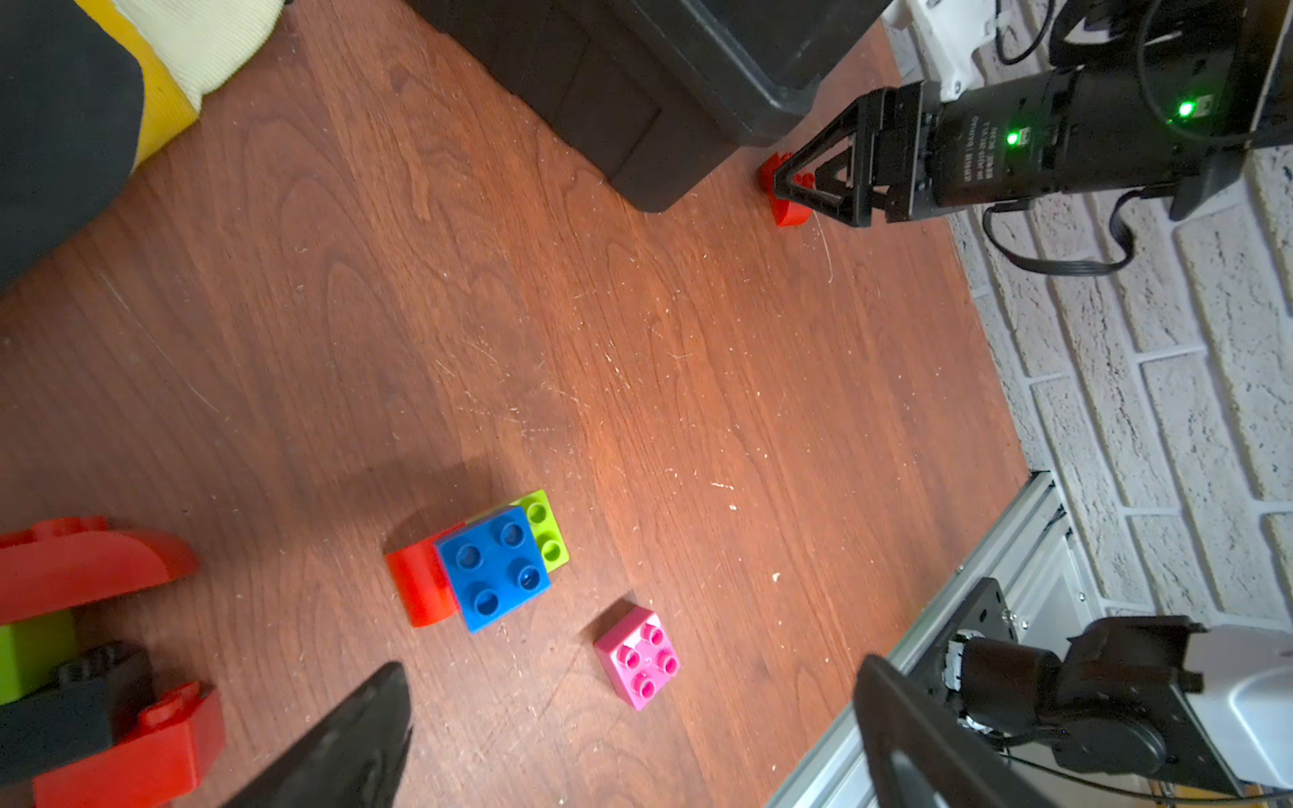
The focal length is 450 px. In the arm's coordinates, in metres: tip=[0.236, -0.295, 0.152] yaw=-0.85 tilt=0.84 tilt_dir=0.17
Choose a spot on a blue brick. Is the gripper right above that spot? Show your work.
Blue brick: pixel (493, 568)
Going straight down, the gripper lands at: (522, 609)
Error right in the image ≈ -0.011 m
Error up in the image ≈ 0.013 m
Image right, in the arm's axes = (cos(yaw), sin(yaw)) = (cos(-0.85), sin(-0.85)) = (0.660, -0.751)
Image up, in the arm's axes = (-sin(yaw), cos(yaw)) = (0.751, 0.660)
Move = error right × image right + error up × image up = -0.011 × (0.660, -0.751) + 0.013 × (0.751, 0.660) = (0.003, 0.017) m
New position = tip + move = (0.236, -0.295) + (0.003, 0.017) = (0.239, -0.278) m
Length of the move = √(0.003² + 0.017²) = 0.017 m
Lined up (within 0.02 m)? 0.017 < 0.02, so yes
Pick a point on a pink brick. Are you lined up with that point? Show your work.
Pink brick: pixel (639, 656)
Going straight down, the gripper lands at: (522, 609)
Error right in the image ≈ 0.072 m
Error up in the image ≈ -0.032 m
Image right, in the arm's axes = (cos(yaw), sin(yaw)) = (cos(-0.85), sin(-0.85)) = (0.660, -0.751)
Image up, in the arm's axes = (-sin(yaw), cos(yaw)) = (0.751, 0.660)
Move = error right × image right + error up × image up = 0.072 × (0.660, -0.751) + (-0.032) × (0.751, 0.660) = (0.023, -0.075) m
New position = tip + move = (0.236, -0.295) + (0.023, -0.075) = (0.259, -0.370) m
Length of the move = √(0.023² + (-0.075)²) = 0.078 m
Lined up (within 0.02 m)? 0.078 ≥ 0.02, so no
